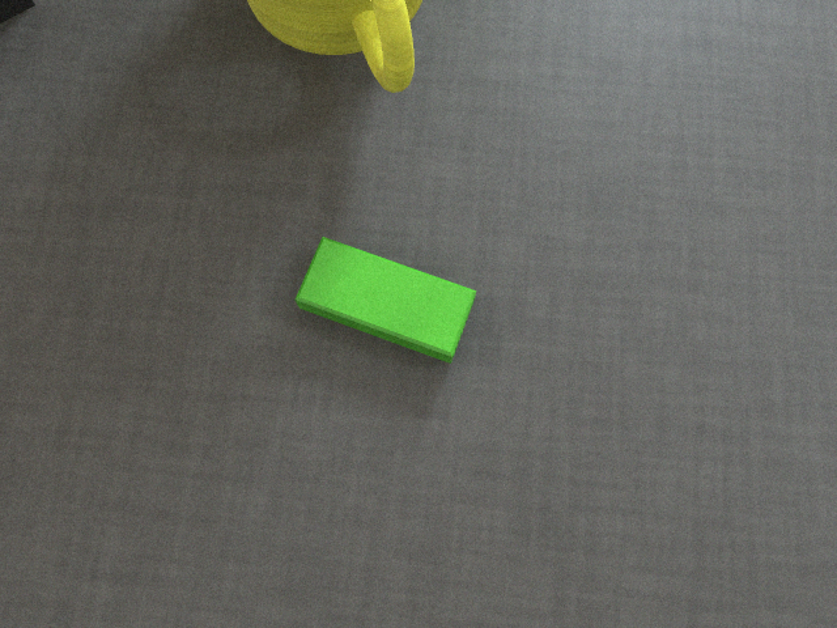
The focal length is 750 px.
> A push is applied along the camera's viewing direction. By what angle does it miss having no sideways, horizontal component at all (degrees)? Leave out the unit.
15
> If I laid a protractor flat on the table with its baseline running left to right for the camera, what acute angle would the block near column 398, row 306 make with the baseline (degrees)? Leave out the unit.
21
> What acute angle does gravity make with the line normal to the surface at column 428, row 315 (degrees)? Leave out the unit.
0
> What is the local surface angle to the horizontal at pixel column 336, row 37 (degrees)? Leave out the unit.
84
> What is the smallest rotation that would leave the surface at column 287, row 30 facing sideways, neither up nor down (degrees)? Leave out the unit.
6
